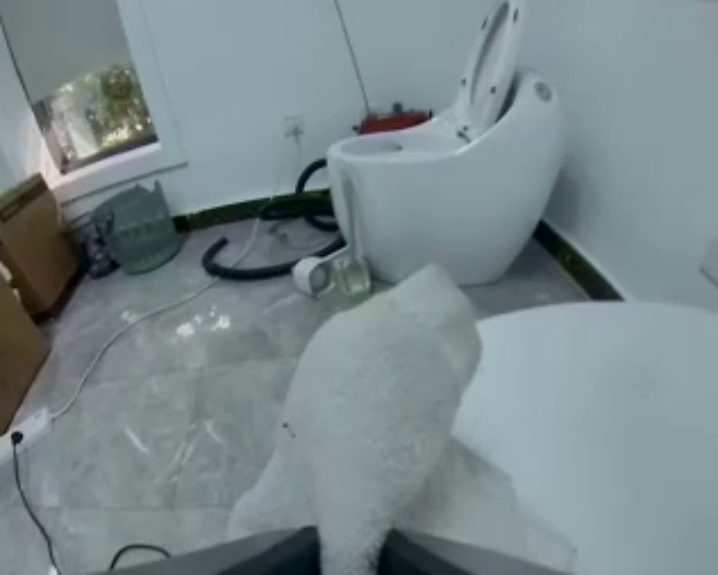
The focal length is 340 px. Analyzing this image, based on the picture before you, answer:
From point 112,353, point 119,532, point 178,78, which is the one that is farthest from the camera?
point 178,78

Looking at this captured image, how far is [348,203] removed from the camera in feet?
3.082

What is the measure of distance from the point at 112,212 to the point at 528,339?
4.997ft

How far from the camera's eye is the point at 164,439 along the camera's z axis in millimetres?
684

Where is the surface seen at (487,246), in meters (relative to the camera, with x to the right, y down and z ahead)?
(0.365, -0.124, 0.968)

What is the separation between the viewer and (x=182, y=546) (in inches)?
18.82

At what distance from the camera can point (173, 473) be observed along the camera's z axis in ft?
2.000

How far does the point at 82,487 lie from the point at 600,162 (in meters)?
1.631

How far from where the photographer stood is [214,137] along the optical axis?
4.853 feet

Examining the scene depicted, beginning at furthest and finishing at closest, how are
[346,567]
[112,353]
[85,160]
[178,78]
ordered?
[85,160] > [178,78] > [112,353] > [346,567]

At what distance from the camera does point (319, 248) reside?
1362 millimetres

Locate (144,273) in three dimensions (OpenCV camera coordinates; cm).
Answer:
(-93.4, -9.1, 137.1)

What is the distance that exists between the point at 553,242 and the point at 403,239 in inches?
24.90

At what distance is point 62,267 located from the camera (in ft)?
4.249

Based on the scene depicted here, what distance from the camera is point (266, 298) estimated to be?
3.659 feet

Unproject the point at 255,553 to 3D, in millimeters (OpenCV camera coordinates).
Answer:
(-26, 65, 66)

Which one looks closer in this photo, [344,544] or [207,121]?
[344,544]

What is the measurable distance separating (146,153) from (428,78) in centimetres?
128.7

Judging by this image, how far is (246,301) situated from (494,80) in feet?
3.098

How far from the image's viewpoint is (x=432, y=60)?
4.463ft

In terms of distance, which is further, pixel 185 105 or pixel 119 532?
pixel 185 105

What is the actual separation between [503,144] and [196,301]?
1.053m
